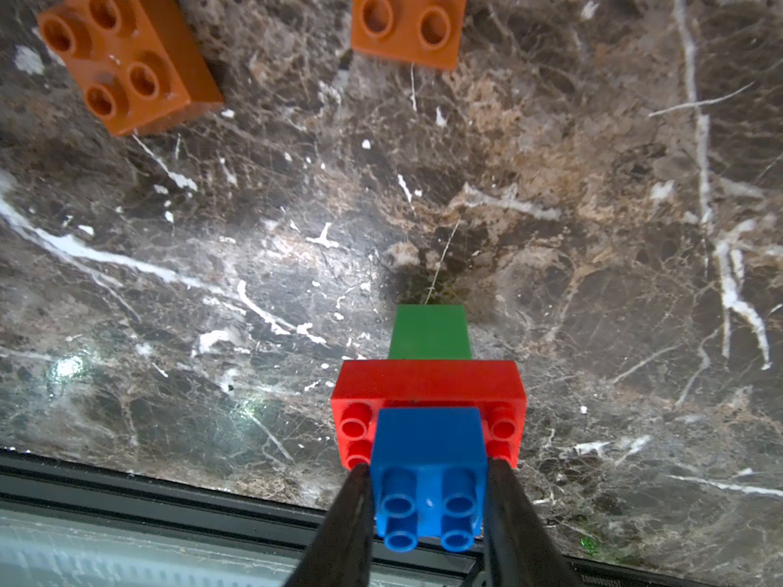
do i go right to grab the orange brick seen at (124, 43)? True or false?
Answer: false
do i go right to grab the red oblong lego brick seen at (375, 384)? True or false?
Answer: false
Measured only along the gripper's pointing direction, how far away from the fingertips is the red oblong lego brick seen at (375, 384) in centimetres?
Answer: 2.2
How much more forward travel do the fingers need to be level with the green square brick seen at (430, 328) in centimetres?
Answer: 5.5
my fingertips and the blue square brick seen at (427, 457): how far apart in centimetres?
Answer: 1.3
In the gripper frame, how far must I translate up or down so I'm aligned with the red oblong lego brick seen at (375, 384) in centimetres? Count down as positive.
Answer: -1.4
The orange brick seen at (124, 43): how far in front of the fingers, along the direction the hand points in centimetres?
Answer: 5.4
Identify whether the end effector should move up or down in the wrist image to point at the orange brick seen at (124, 43).
Answer: up
